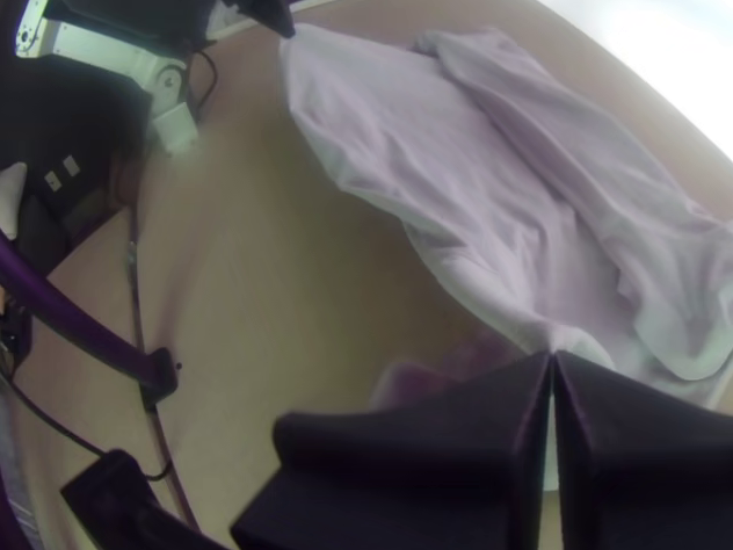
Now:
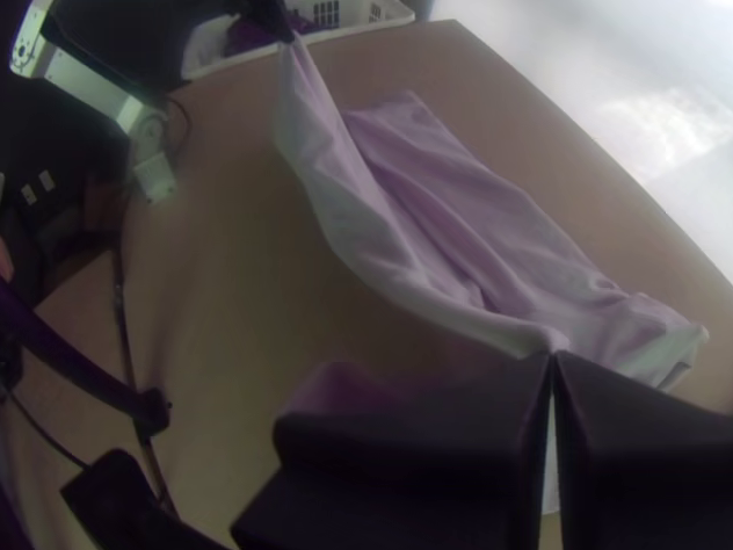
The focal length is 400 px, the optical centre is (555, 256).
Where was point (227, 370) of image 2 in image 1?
[244, 329]
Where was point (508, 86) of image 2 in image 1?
[554, 33]
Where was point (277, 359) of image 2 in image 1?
[301, 314]
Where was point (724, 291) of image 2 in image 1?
out of view
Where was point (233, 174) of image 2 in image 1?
[258, 124]
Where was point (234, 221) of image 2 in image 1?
[258, 169]
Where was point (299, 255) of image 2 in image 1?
[330, 200]
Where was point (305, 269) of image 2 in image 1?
[336, 214]
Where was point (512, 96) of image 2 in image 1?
[558, 42]
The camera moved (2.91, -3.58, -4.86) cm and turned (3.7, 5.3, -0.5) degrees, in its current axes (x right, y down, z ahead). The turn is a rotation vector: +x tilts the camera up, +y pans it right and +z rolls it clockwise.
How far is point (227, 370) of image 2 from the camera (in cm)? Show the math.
Same point in image 1: (244, 329)
Lens distortion: too large to triangulate
Depth ≈ 28.4 cm
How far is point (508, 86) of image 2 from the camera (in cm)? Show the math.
Same point in image 1: (554, 33)
Lens distortion: too large to triangulate
Depth ≈ 69.3 cm
